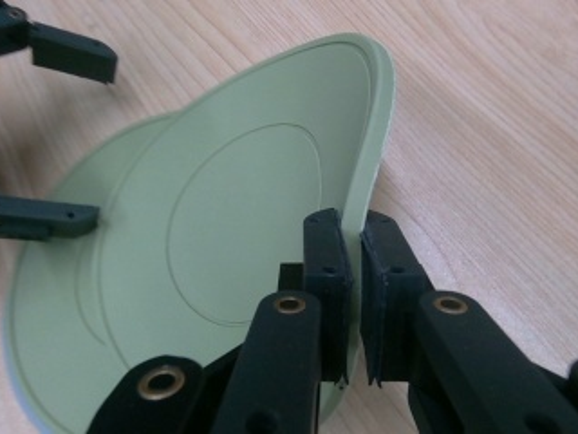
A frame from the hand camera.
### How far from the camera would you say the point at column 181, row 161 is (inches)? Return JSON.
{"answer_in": 7.4}

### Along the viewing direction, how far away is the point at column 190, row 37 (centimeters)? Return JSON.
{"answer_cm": 24.3}

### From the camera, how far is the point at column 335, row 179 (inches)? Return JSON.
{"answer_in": 5.2}

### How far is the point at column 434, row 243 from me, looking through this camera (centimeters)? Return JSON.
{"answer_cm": 16.0}

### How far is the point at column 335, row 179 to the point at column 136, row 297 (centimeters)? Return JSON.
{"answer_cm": 10.0}

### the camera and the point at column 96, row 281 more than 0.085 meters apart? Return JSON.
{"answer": true}

